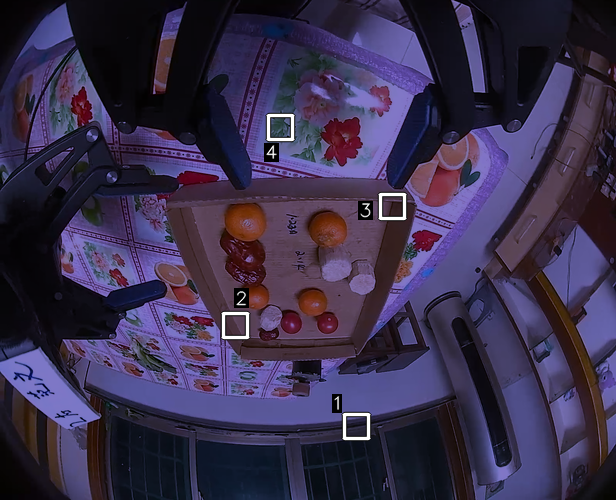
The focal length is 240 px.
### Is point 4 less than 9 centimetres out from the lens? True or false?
false

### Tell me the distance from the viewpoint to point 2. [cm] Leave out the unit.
34.8

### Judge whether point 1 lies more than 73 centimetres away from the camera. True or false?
true

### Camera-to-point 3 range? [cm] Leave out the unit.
21.9

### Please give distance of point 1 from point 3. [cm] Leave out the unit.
159.3

